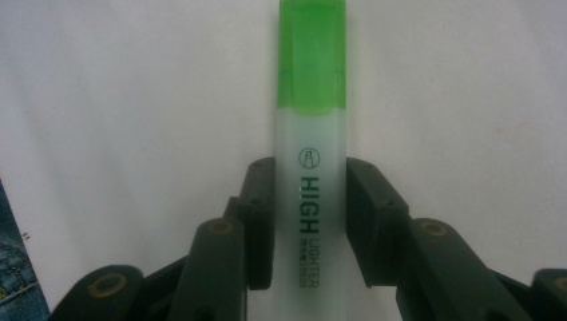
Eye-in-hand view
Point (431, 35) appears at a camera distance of 11.8 cm.
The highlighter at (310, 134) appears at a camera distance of 8.3 cm.
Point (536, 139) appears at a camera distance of 11.7 cm.
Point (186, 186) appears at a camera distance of 12.1 cm.
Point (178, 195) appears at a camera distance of 12.1 cm.
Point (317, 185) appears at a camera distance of 8.2 cm.
